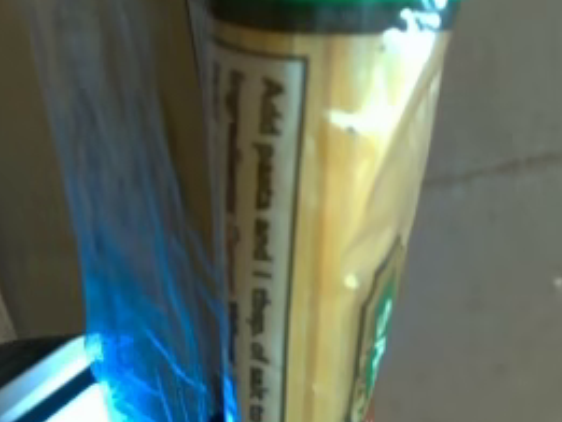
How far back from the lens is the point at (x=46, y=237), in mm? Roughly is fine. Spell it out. two hundred ninety-three millimetres
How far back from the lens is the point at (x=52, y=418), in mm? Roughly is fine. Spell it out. one hundred eighty-nine millimetres
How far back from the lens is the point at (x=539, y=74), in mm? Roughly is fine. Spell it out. two hundred thirty-six millimetres
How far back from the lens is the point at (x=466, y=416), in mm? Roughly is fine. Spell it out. two hundred eighty millimetres
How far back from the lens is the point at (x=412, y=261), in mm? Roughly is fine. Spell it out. two hundred sixty-seven millimetres
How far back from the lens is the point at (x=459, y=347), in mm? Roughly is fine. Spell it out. two hundred seventy-two millimetres
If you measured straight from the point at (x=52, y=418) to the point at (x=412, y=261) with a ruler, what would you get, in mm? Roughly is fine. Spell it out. one hundred forty-one millimetres
